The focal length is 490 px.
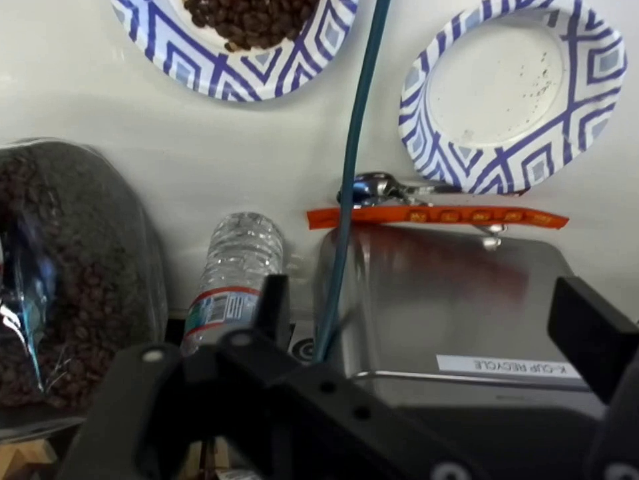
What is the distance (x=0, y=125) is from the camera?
1.246 feet

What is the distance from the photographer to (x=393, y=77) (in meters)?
0.363

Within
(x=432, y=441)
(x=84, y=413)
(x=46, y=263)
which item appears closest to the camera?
(x=432, y=441)

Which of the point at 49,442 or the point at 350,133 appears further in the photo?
the point at 49,442

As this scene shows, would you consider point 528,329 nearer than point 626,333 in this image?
No

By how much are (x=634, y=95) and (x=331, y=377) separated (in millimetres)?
396

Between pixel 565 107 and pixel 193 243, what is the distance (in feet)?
1.095

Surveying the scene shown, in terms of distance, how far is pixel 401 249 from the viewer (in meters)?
0.428

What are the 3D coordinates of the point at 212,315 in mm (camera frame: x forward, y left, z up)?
(343, 75, -53)

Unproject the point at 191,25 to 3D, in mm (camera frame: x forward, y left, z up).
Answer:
(329, 86, 143)

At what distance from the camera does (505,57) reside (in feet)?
1.158

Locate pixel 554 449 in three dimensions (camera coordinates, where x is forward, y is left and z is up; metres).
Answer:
(0.083, -0.040, -0.036)

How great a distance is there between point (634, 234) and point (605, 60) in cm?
21.8

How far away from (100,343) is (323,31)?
26.7 cm

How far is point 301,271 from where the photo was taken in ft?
1.601

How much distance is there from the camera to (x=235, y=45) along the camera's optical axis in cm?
33.7

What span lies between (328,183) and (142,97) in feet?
0.524

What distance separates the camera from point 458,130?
388mm

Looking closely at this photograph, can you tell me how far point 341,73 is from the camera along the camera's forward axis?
0.357m

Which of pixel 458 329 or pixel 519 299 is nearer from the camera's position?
pixel 458 329

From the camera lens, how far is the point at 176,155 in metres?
0.399

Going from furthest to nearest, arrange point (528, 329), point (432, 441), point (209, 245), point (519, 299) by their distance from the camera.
1. point (209, 245)
2. point (519, 299)
3. point (528, 329)
4. point (432, 441)

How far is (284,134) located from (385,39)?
0.341 feet
